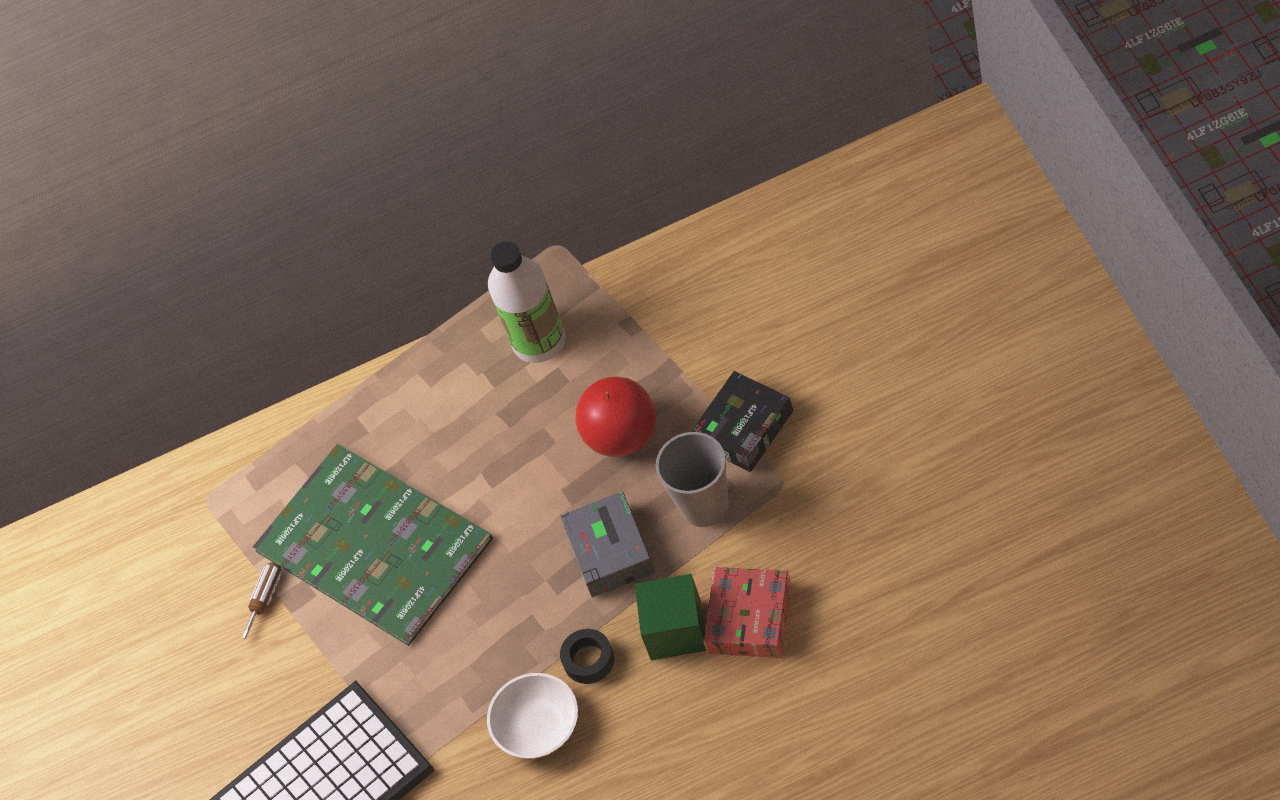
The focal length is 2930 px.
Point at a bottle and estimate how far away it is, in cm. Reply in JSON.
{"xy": [525, 304], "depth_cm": 301.8}
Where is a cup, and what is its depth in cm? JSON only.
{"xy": [695, 477], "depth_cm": 298.4}
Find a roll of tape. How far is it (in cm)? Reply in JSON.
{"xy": [591, 670], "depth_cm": 289.4}
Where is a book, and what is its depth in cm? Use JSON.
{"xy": [373, 543], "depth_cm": 302.2}
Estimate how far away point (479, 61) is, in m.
3.20
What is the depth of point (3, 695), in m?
3.02
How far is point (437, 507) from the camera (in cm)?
303.0
